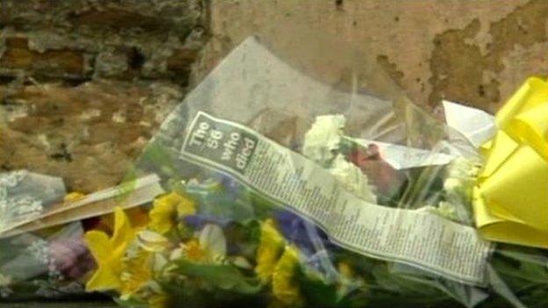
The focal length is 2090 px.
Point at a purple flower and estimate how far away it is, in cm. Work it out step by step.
Pixel: (303, 232)
Edges: (275, 214), (330, 249)
Size in the image = √((330 − 275)² + (249 − 214)²) = 65 px
Real size ≈ 6.3 cm
Distance from the camera = focal length × real size / size in the image = 2090 × 6.3 / 65 = 202.6 cm
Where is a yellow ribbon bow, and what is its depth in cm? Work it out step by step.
Pixel: (516, 171)
Edges: (508, 241), (530, 78)
Size in the image = √((530 − 508)² + (241 − 78)²) = 164 px
Real size ≈ 15.9 cm
Distance from the camera = focal length × real size / size in the image = 2090 × 15.9 / 164 = 202.6 cm
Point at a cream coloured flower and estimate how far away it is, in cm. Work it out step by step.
Pixel: (323, 138)
Edges: (312, 159), (336, 115)
Size in the image = √((336 − 312)² + (159 − 115)²) = 50 px
Real size ≈ 5.0 cm
Distance from the camera = focal length × real size / size in the image = 2090 × 5.0 / 50 = 209.0 cm
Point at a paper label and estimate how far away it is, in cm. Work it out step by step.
Pixel: (336, 204)
Edges: (189, 132), (484, 272)
Size in the image = √((484 − 189)² + (272 − 132)²) = 327 px
Real size ≈ 31.5 cm
Distance from the camera = focal length × real size / size in the image = 2090 × 31.5 / 327 = 201.3 cm
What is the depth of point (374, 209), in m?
2.027
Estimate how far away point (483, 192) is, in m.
2.023
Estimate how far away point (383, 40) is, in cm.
277.3
